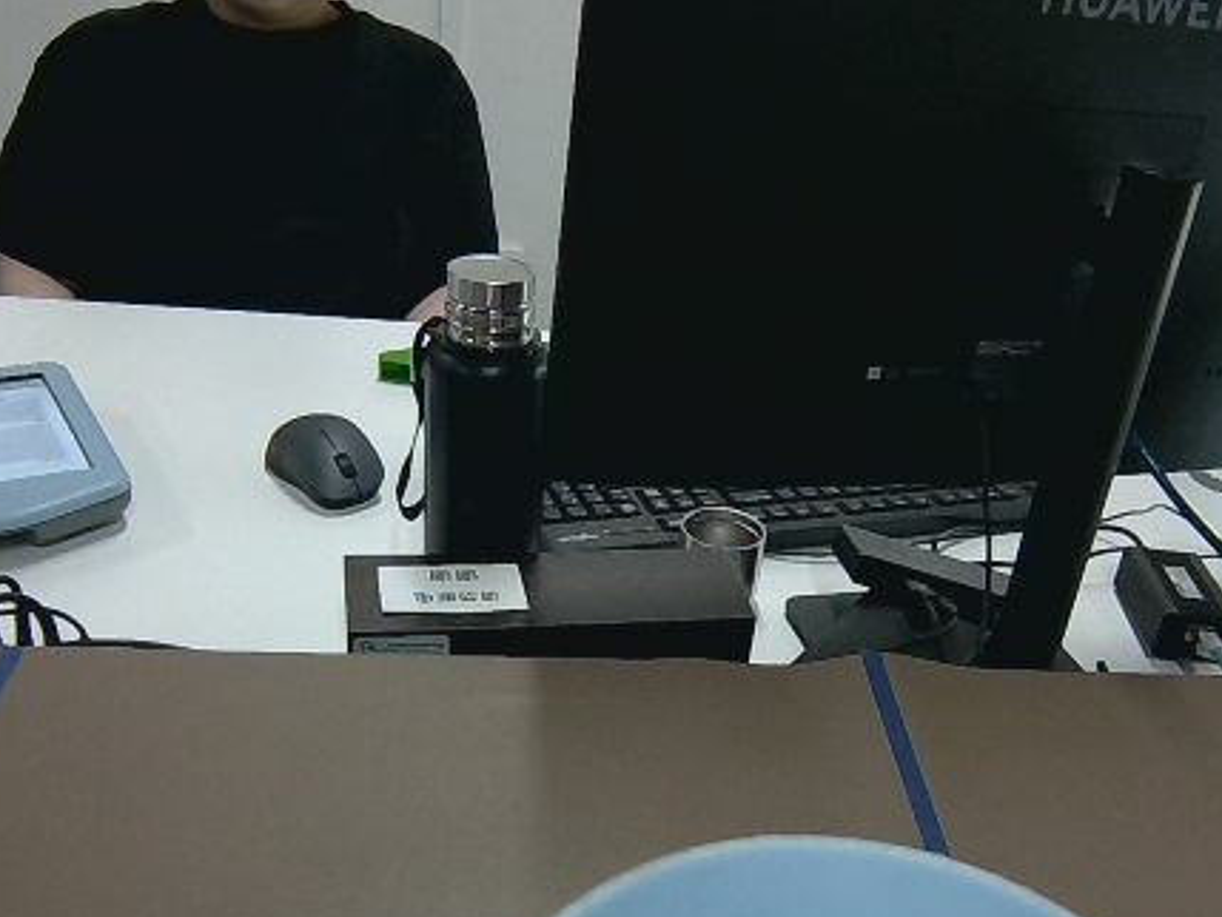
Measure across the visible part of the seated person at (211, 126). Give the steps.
Physical span ≈ 49.5 cm
Edge pixels: (16, 115), (482, 143)
Apparent span = sqrt((482 - 16)^2 + (143 - 115)^2) = 467 px
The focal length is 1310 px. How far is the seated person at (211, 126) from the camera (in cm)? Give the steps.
Distance from the camera = focal length * physical span / apparent span = 1310 * 49.5 / 467 = 138.9 cm
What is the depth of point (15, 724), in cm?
52.9
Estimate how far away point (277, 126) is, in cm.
137.1
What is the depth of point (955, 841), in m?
0.54
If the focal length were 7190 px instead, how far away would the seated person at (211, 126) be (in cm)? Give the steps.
Distance from the camera = focal length * physical span / apparent span = 7190 * 49.5 / 467 = 762.1 cm
